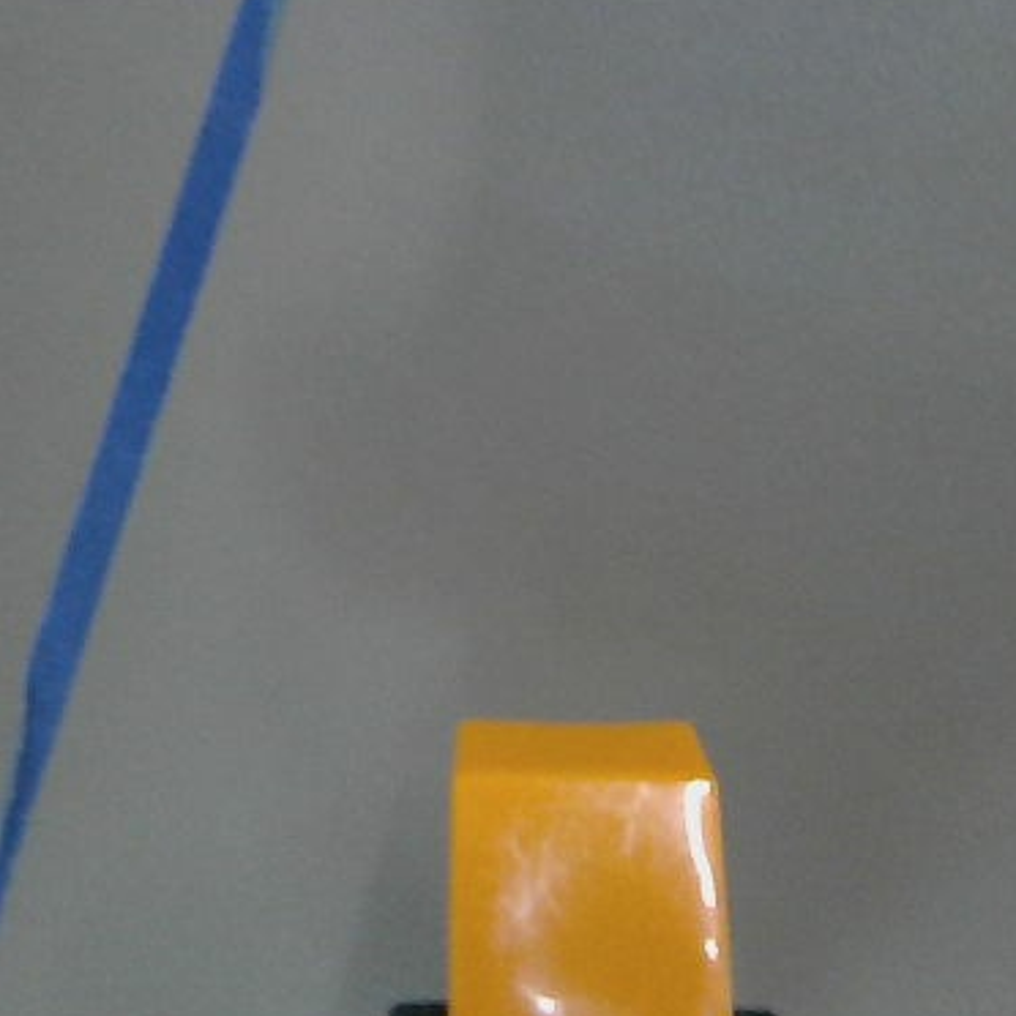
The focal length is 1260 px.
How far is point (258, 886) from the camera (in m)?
0.242
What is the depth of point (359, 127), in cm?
23.7
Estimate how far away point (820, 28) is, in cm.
22.6
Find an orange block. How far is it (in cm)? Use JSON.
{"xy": [591, 878], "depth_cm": 14.4}
